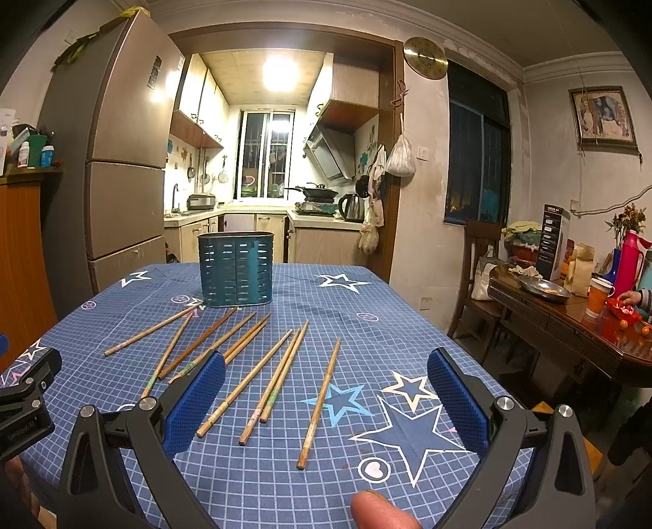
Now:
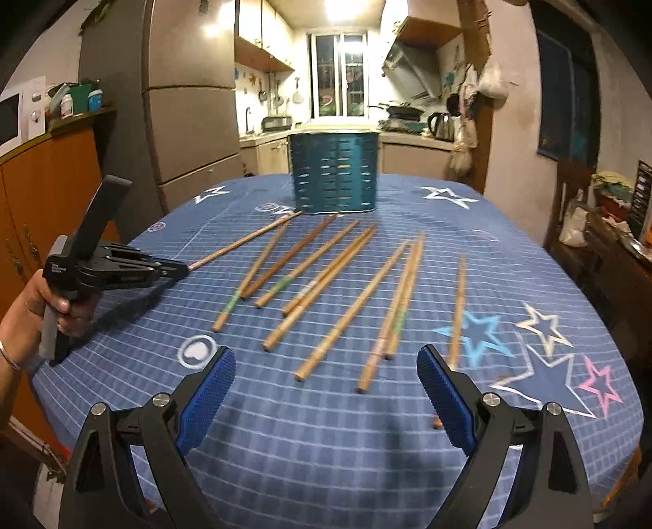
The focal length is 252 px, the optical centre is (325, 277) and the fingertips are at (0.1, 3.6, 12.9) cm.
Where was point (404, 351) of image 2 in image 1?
[275, 417]
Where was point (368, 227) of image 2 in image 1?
[262, 319]
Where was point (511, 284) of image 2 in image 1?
[382, 357]
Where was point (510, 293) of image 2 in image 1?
[379, 365]
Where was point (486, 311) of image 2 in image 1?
[353, 383]
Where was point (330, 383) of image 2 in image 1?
[220, 439]
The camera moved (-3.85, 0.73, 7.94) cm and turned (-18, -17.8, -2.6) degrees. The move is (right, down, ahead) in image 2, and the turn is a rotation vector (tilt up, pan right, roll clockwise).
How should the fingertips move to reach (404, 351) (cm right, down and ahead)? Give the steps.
Same point in image 1: (275, 417)
Lens distortion: too large to triangulate
Depth ≈ 18.1 cm
Right of the camera ≈ 6.1 cm
Down from the camera ≈ 5.7 cm
From the fingertips = (right, down, depth) - fingertips = (6.1, 5.7, 18.1) - (0.1, 3.6, 12.9) = (6.0, 2.1, 5.2) cm
Between the fingers? no
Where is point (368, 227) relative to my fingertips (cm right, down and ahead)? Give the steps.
Same point in image 1: (262, 319)
Lens distortion: too large to triangulate
Depth ≈ 35.6 cm
Right of the camera ≈ 6.4 cm
Down from the camera ≈ -7.2 cm
From the fingertips = (right, down, depth) - fingertips = (6.4, -7.2, 35.6) - (0.1, 3.6, 12.9) = (6.3, -10.8, 22.7) cm
Between the fingers? no
